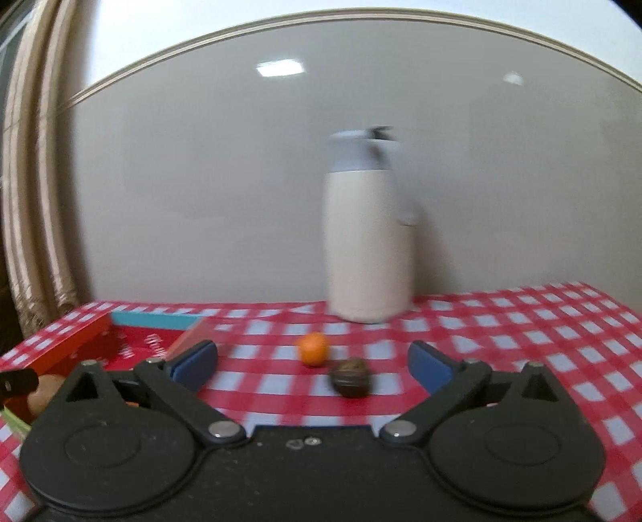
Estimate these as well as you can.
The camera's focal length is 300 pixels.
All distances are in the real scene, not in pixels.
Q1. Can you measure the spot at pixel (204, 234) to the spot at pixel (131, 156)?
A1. About 10.2in.

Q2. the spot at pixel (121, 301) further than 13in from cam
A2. Yes.

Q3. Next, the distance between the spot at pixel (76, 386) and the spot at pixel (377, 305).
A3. About 14.7in.

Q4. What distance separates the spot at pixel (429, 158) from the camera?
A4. About 18.5in.

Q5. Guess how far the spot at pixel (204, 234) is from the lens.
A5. About 21.9in.

